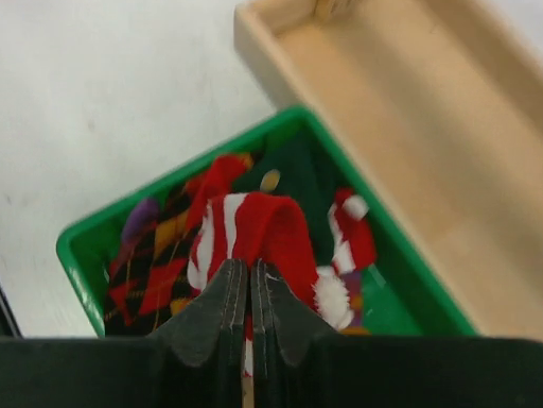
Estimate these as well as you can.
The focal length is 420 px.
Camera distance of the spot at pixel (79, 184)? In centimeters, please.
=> 39.7 cm
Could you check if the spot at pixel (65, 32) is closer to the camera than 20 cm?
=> No
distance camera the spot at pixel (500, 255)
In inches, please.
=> 15.9 in
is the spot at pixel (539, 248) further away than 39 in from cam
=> No
